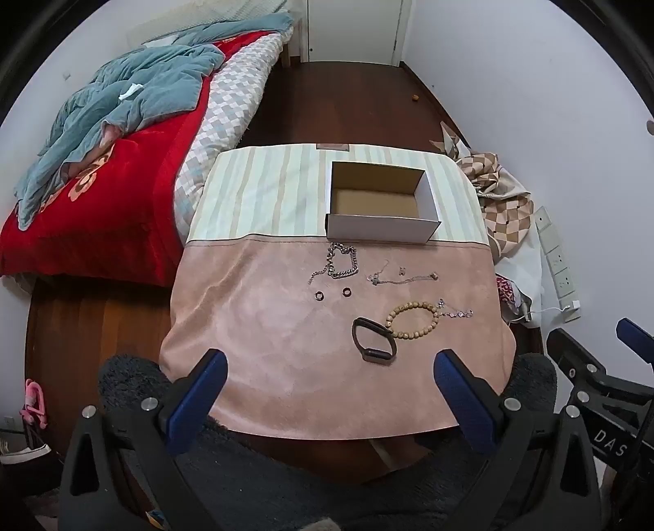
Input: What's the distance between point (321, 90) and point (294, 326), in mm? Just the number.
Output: 1728
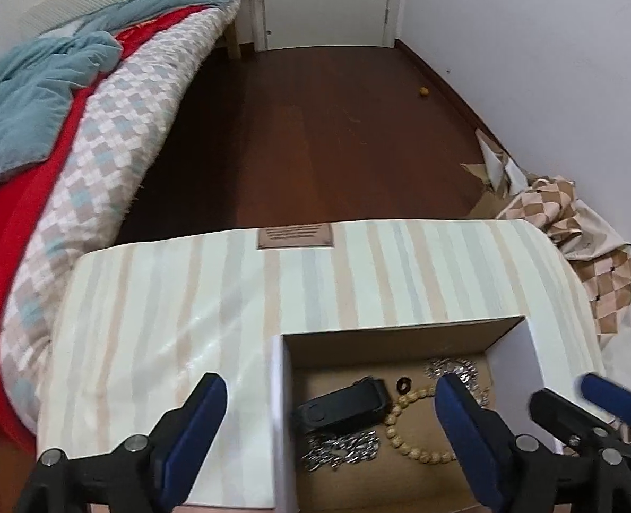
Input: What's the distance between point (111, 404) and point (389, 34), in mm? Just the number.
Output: 2361
